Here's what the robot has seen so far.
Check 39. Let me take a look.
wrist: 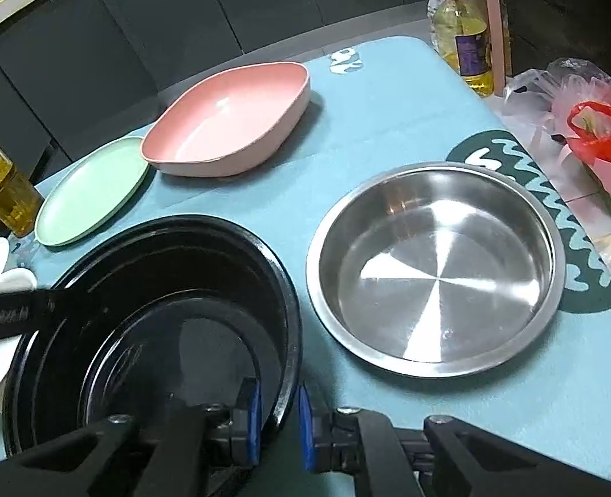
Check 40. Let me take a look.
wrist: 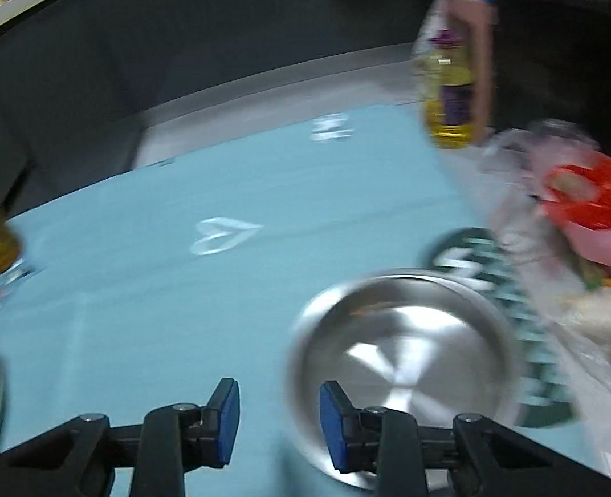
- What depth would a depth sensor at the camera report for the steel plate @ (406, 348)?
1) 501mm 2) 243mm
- 2
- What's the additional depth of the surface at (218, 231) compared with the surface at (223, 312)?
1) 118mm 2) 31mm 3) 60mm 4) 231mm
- 3
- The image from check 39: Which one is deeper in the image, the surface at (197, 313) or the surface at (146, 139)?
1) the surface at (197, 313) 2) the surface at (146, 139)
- 2
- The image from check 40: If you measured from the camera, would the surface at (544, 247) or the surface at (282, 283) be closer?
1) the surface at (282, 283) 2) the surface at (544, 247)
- 1
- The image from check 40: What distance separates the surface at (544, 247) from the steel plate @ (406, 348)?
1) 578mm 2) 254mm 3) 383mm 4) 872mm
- 4
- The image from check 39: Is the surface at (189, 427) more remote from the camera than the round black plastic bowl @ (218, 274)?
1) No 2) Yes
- 1
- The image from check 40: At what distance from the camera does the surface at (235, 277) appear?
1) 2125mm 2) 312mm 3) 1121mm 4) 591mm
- 2
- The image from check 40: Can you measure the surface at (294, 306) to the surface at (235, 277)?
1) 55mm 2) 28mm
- 1
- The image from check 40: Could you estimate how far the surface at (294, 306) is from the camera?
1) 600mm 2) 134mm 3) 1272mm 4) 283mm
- 4
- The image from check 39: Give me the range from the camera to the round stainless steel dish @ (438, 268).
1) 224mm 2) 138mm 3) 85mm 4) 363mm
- 1
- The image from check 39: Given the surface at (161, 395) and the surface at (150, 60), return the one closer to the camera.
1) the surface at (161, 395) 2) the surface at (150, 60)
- 1
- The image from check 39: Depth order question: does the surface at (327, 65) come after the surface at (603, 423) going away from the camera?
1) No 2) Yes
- 2
